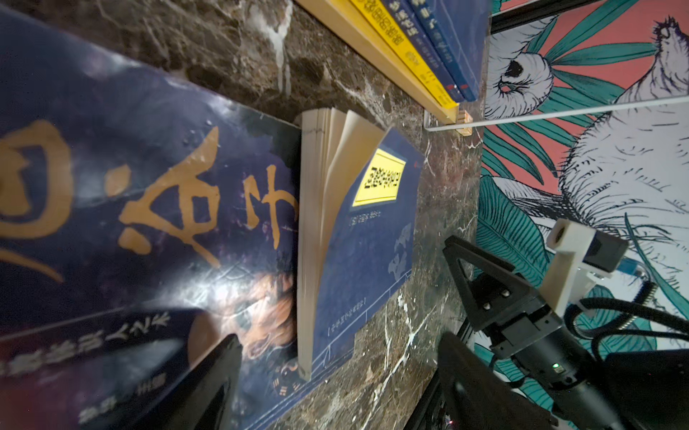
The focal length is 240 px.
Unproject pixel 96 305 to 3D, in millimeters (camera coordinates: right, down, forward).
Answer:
(-68, 26, 69)

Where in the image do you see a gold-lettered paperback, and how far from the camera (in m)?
[149, 186], 0.074 m

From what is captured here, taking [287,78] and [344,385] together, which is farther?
[344,385]

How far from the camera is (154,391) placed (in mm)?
84

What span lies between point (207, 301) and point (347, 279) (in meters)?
0.08

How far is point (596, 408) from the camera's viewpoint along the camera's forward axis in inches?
8.60

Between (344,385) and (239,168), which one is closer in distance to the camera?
(239,168)

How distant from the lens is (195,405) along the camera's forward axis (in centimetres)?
6.6

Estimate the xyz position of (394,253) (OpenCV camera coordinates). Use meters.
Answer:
(0.052, 0.039, 0.220)

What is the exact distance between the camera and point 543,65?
588 millimetres

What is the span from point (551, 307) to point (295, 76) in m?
0.29

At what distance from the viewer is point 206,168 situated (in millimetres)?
87

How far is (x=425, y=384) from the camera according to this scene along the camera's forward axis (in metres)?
0.38

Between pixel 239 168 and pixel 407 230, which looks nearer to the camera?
pixel 239 168

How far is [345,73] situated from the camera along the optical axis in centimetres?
17.6

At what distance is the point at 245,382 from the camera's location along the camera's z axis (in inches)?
4.44

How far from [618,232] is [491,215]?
23.6 centimetres

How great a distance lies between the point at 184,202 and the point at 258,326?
0.07 meters
